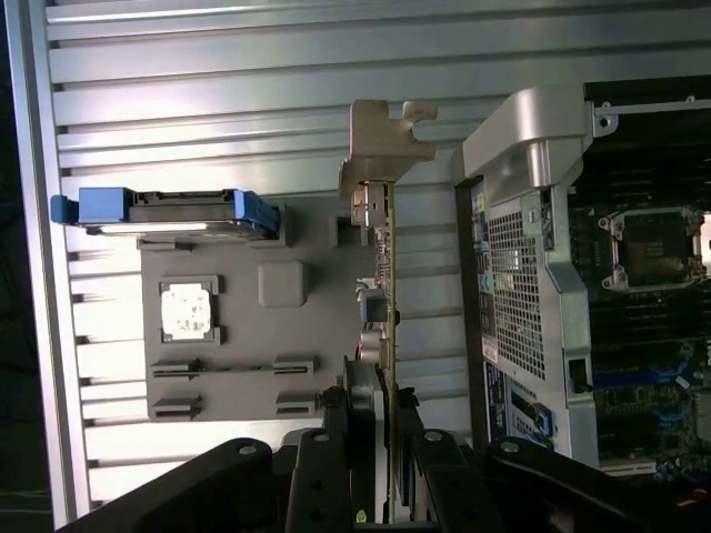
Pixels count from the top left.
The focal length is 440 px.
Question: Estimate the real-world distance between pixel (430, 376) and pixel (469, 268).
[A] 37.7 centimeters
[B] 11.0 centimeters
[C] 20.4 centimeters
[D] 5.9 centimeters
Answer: B

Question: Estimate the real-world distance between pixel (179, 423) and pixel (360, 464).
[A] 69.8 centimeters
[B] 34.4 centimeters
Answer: B

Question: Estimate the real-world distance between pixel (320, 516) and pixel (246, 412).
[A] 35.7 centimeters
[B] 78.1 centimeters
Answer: A

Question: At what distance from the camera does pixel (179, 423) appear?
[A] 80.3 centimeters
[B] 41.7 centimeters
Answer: B

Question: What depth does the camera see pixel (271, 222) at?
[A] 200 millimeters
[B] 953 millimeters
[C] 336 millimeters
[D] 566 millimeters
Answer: C

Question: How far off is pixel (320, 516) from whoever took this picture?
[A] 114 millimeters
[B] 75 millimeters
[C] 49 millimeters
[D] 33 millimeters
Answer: B

